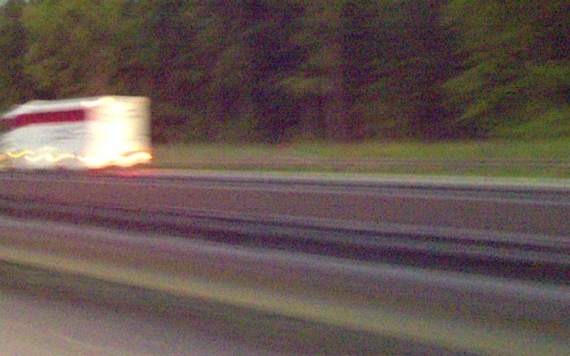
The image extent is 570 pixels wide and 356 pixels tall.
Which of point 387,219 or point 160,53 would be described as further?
point 160,53

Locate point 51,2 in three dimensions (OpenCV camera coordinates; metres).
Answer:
(-20.59, -15.01, 59.24)

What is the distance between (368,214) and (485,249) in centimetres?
162

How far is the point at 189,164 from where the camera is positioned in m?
41.8

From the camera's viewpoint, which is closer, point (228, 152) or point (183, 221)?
point (183, 221)

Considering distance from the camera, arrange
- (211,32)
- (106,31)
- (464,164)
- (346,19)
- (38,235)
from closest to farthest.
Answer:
(38,235) → (464,164) → (346,19) → (211,32) → (106,31)

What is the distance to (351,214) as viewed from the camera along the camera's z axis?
162 inches

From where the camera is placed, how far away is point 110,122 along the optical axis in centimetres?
3451

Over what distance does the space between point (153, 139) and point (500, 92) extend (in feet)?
64.6

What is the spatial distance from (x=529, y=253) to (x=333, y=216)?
5.24 ft

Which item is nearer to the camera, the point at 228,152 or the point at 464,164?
the point at 464,164

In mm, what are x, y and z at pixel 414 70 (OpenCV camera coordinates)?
(10394, -8481, 56873)

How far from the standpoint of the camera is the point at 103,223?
810 centimetres

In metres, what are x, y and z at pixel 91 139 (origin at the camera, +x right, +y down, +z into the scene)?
(-10.08, -1.93, 35.57)

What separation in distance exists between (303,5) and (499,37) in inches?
583

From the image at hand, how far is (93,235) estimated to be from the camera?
1152 cm

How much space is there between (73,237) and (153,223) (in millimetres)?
4188

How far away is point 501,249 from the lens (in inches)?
205

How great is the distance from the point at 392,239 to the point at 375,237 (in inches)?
7.5

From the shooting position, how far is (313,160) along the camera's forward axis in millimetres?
38895

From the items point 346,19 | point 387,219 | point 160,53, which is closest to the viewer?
point 387,219

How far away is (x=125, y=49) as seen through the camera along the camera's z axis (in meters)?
61.8

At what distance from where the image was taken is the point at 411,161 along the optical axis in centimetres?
3532
